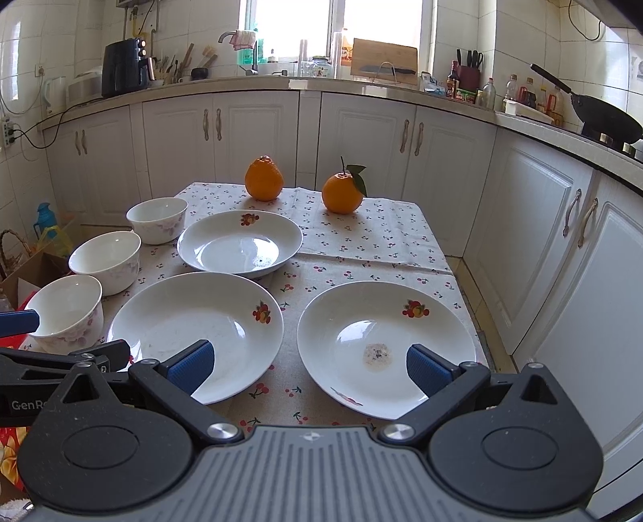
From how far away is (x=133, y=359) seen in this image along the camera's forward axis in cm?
25.4

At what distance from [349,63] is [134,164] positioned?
1240 millimetres

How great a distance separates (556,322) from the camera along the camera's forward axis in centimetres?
64.3

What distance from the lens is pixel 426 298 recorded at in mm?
338

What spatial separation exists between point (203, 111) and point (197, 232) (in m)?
0.97

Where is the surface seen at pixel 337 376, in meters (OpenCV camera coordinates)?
(0.024, 0.095, 0.271)

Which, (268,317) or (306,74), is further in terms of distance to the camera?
(306,74)

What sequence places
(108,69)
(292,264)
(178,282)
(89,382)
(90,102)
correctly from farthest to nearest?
(90,102), (108,69), (292,264), (178,282), (89,382)

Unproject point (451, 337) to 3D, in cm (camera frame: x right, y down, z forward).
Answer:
(15.3, 6.7, 29.8)

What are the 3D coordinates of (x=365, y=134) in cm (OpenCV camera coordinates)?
(21.6, -57.9, 111.3)

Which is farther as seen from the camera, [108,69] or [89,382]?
[108,69]

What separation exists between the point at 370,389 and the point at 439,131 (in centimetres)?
116.3

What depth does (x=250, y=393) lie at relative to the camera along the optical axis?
252 millimetres

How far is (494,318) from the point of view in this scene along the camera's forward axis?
1.01m

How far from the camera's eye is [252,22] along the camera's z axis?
126.7cm

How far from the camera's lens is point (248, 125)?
1.13 metres

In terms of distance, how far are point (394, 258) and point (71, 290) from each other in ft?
1.54

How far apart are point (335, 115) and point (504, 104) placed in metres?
0.86

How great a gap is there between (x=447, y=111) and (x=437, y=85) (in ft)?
1.52

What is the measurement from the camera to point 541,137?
0.65m

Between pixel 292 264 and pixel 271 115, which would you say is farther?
pixel 271 115

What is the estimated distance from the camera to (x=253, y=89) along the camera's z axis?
103.5 centimetres

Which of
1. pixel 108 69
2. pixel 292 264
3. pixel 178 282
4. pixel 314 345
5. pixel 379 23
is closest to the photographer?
pixel 314 345
